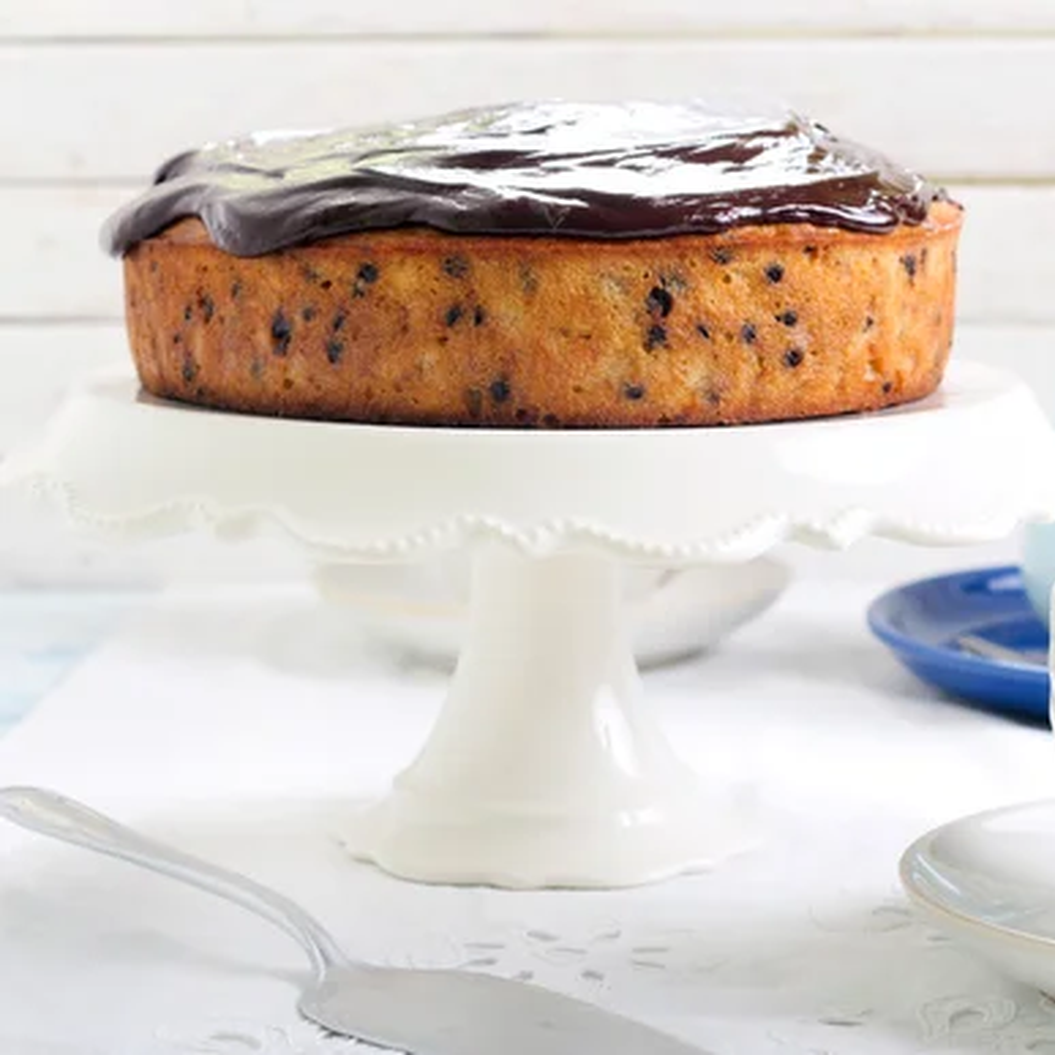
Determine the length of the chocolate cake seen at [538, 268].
19.0 centimeters.

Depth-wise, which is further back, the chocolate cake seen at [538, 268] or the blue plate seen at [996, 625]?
The blue plate.

